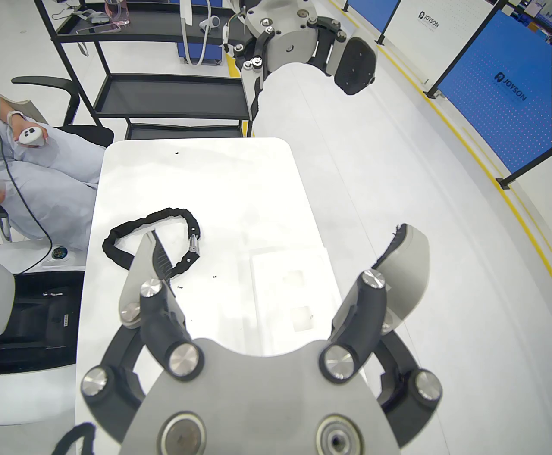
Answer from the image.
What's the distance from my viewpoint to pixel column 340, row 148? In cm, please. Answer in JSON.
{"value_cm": 173.4}
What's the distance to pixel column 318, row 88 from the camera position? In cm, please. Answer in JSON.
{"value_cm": 213.5}
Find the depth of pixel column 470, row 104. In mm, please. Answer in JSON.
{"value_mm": 2093}
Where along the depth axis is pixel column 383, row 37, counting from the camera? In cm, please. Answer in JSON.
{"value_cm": 307.8}
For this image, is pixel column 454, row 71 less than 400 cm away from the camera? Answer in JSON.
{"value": true}
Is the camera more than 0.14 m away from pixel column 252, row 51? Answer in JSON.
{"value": true}
